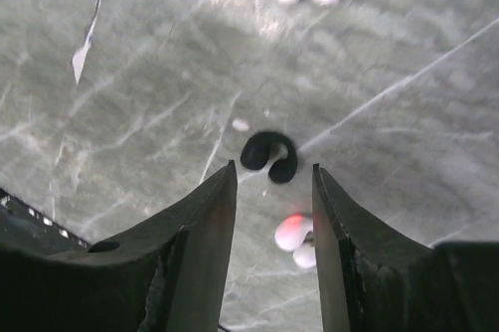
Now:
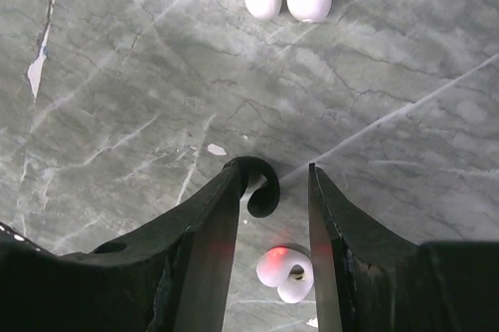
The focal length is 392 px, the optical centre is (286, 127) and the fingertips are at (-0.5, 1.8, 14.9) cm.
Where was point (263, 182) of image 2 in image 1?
[282, 152]
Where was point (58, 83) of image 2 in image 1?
[99, 69]
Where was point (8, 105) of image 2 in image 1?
[51, 91]
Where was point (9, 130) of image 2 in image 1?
[49, 115]
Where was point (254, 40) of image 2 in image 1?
[277, 24]
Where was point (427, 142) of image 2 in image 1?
[426, 110]
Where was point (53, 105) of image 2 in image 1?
[93, 90]
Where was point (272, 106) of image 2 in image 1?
[292, 83]
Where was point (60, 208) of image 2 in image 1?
[90, 189]
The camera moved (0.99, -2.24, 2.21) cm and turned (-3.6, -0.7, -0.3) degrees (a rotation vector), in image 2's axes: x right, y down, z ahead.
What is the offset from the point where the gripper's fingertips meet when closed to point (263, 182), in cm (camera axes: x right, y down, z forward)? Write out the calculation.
Match in image 1: (282, 152)
Lens distortion: small
With the camera's turn undone = (282, 152) rotated by (3.6, 0.7, 0.3) degrees = (287, 127)
Disparity in y = 127 - 182 = -55 px
Pixels from centre = 127 - 127 = 0 px
Depth = (focal length × move down - pixels from centre × move ahead) / disparity = (392 × (-2.24) - 0 × 2.21) / (-55) = (-878.08 - 0) / (-55) = -878.08 / (-55) = 16.0 cm
Right of the camera = (x - centre x) × depth / focal length = (263 - 286) × 16.0 / 392 = -0.9 cm
Down from the camera = (y - centre y) × depth / focal length = (182 - 127) × 16.0 / 392 = 2.2 cm
From the fingertips = (right, down, depth) - fingertips = (-0.9, 2.2, 16.0) - (-0.5, 1.8, 14.9) = (-0.4, 0.4, 1.1) cm
Would the fingertips close on that exact spot? maybe
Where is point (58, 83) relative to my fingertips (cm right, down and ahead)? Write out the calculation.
Match in image 1: (99, 69)
Lens distortion: small
With the camera's turn undone = (99, 69) rotated by (3.6, 0.7, 0.3) degrees = (103, 43)
Disparity in x = 103 - 58 = 45 px
Pixels from centre = 103 - 286 = -183 px
Depth = (focal length × move right - pixels from centre × move ahead) / disparity = (392 × 0.99 - (-183) × 2.21) / 45 = (388.08 - (-404.43)) / 45 = 792.51 / 45 = 17.6 cm
Right of the camera ≈ -10.4 cm
Down from the camera ≈ -2.0 cm
From the fingertips = (right, down, depth) - fingertips = (-10.4, -2.0, 17.6) - (-0.5, 1.8, 14.9) = (-9.9, -3.8, 2.7) cm
Would the fingertips close on that exact spot? no
